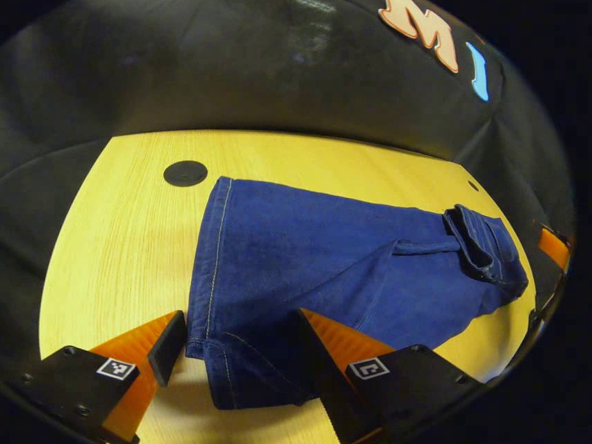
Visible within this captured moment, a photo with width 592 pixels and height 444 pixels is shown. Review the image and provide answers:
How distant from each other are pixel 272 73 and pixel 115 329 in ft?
1.23

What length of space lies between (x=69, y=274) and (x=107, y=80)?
27.4 cm

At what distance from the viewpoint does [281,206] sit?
0.22 meters

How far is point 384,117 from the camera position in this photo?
39.8 cm

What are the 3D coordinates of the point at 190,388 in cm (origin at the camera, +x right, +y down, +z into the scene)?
(-6.0, 12.7, 9.4)

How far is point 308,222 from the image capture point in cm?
21.4

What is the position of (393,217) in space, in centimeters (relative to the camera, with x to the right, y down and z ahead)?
(12.2, -0.7, 25.8)

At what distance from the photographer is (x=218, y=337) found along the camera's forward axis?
4.81 inches

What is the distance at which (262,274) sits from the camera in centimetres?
16.6

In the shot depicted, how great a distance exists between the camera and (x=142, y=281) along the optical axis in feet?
0.45

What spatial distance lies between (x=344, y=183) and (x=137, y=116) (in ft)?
1.04

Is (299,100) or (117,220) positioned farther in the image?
(299,100)

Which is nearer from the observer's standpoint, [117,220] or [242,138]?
[117,220]

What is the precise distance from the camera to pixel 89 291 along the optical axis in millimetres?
110

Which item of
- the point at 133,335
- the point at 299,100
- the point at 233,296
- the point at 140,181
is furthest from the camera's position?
the point at 299,100

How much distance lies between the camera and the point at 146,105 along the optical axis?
0.712 feet

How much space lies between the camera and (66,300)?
9.4 cm

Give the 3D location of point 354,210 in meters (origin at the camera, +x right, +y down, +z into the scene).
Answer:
(0.066, -0.014, 0.243)

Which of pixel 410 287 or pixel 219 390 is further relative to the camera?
pixel 410 287

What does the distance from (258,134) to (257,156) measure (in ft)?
0.26

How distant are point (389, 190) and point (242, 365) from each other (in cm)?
32.8

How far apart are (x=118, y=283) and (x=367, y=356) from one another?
180 millimetres

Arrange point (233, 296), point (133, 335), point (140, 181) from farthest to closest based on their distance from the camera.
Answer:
1. point (140, 181)
2. point (233, 296)
3. point (133, 335)
